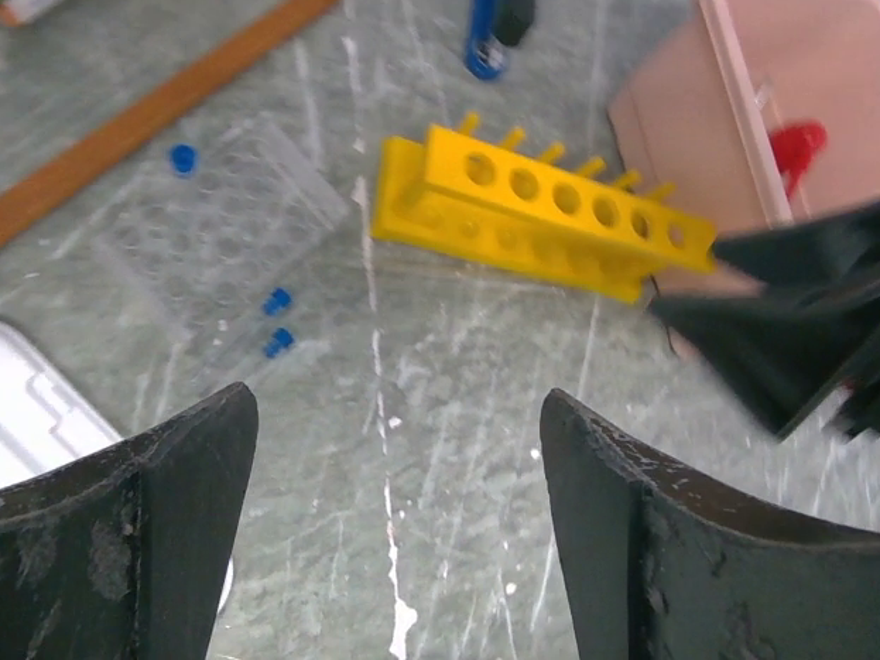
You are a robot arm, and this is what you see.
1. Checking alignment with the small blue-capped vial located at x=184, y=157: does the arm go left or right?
left
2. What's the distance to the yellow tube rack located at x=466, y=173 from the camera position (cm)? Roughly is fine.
38
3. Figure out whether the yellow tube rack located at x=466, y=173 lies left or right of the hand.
right
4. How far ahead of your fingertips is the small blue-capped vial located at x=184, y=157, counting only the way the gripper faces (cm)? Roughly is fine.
18
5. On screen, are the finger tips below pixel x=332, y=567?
no
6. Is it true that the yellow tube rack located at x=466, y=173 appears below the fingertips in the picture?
no
